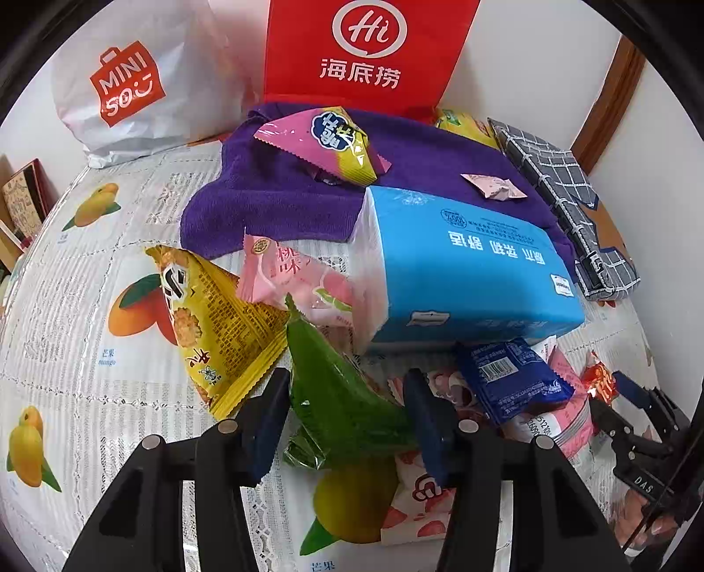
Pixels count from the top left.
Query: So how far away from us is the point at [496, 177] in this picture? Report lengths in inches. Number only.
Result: 11.8
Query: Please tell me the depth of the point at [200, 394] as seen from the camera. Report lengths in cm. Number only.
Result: 11.6
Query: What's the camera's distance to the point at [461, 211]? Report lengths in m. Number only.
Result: 0.143
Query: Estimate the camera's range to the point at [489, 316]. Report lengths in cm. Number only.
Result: 11.6
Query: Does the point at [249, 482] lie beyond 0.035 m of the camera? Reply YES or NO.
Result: YES
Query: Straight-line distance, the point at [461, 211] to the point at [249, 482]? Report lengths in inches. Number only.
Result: 6.5
